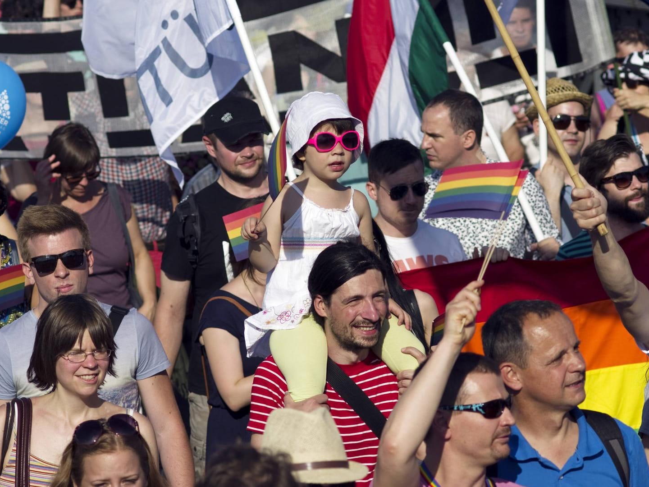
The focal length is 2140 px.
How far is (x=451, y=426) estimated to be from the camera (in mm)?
6854

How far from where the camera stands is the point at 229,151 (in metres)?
11.8

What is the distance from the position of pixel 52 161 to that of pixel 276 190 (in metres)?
2.75

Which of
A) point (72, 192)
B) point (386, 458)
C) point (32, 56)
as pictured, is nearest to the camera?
point (386, 458)

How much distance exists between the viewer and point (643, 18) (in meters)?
19.0

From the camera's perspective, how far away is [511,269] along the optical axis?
1072cm

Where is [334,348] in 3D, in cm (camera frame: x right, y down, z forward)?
(4, 40, 814)

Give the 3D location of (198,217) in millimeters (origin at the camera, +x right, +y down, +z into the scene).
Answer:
(-675, -142, 11520)

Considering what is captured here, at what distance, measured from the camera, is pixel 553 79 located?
1426cm

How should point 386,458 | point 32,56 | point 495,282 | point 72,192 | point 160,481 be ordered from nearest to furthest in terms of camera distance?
point 386,458 < point 160,481 < point 495,282 < point 72,192 < point 32,56

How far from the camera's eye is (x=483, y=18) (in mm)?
15100

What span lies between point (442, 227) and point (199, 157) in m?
5.85

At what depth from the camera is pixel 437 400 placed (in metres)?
6.42

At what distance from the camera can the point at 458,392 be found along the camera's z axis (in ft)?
22.5

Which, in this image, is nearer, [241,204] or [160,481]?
[160,481]

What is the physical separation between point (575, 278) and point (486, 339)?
119 inches

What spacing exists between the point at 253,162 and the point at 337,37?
322 cm

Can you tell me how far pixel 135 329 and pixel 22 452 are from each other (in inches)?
42.3

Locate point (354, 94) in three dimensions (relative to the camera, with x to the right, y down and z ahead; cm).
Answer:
(20, -98, 1410)

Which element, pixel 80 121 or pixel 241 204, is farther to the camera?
pixel 80 121

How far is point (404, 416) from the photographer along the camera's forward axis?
6333 millimetres

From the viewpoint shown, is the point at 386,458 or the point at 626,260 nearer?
the point at 386,458

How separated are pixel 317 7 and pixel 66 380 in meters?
7.26
